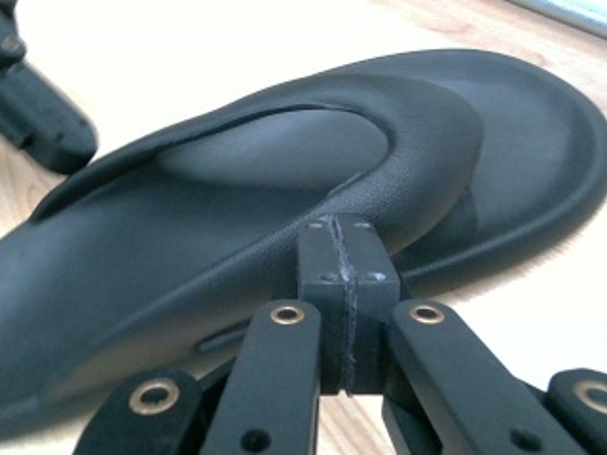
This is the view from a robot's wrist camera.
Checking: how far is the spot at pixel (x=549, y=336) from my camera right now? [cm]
13.6

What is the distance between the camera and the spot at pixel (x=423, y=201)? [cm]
11.5

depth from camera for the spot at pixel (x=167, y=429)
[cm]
4.9

